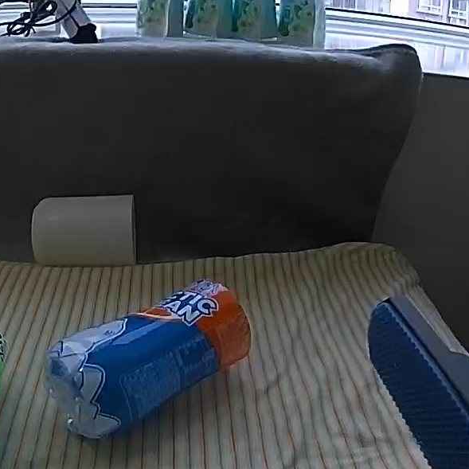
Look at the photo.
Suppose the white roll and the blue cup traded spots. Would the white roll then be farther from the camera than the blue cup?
no

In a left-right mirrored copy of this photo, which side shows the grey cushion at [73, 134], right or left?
right

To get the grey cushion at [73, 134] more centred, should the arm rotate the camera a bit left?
yes

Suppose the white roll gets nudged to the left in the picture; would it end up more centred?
no

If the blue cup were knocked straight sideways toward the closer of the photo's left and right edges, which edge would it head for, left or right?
left

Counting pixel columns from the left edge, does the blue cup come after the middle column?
no

